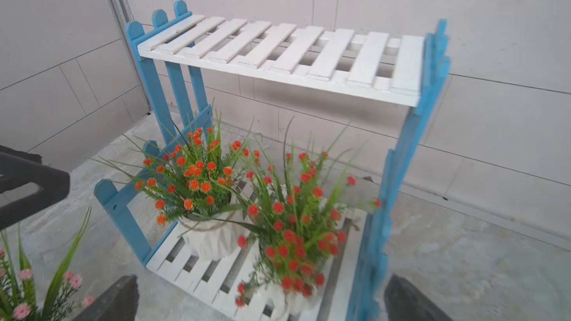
Operator: Report fingertip-to-white ribbed pot near column 211, row 239 range. (in inches)
Robot: Approximately 11.1 in
Operator: Would a 4 in advance of the TCP along its approach vector fall short of the rack near column 398, row 69?
Robot: Yes
Operator: Which side of the fingers is the pink blossom near column 20, row 312 on, and how far over? (in inches)
Robot: Left: 8.2 in
Operator: What's the approach-axis offset to the pink blossom near column 20, row 312 from the fingertips? (in inches)
Robot: Approximately 2.9 in
Operator: What would it take, sideways and vertically, for the arm to point at the rack near column 398, row 69? (in inches)
Robot: Right: 4.1 in / up: 1.6 in
